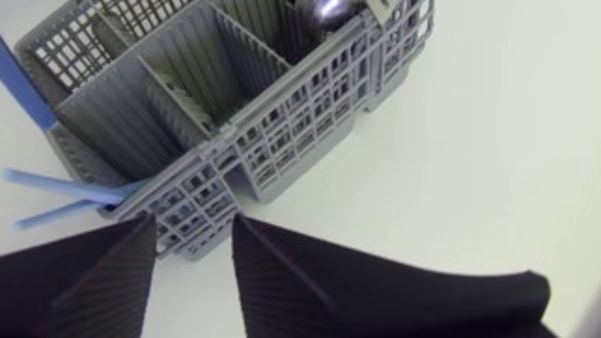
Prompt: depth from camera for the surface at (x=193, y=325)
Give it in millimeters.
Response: 259 mm

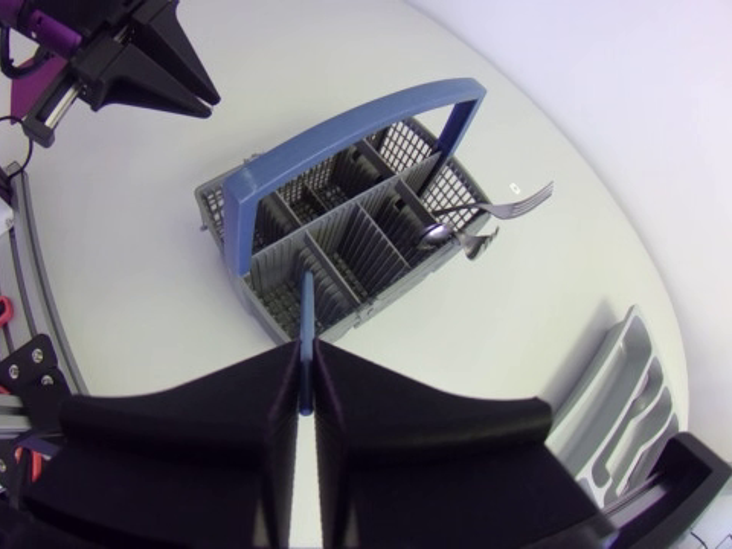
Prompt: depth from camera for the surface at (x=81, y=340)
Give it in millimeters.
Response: 272 mm

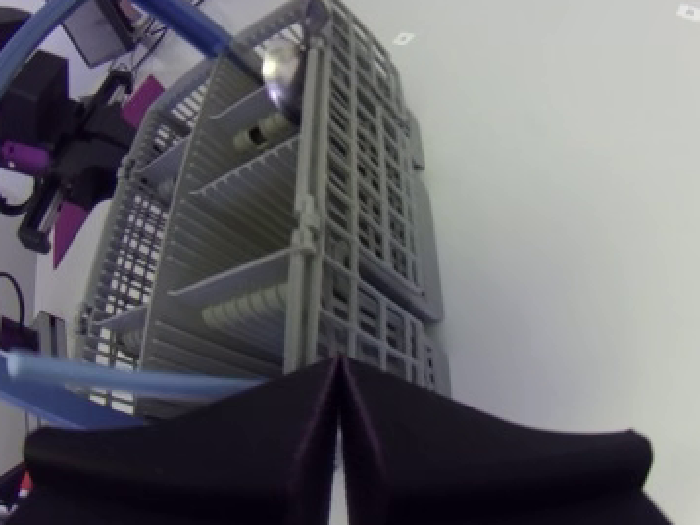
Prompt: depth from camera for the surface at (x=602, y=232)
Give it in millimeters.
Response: 191 mm

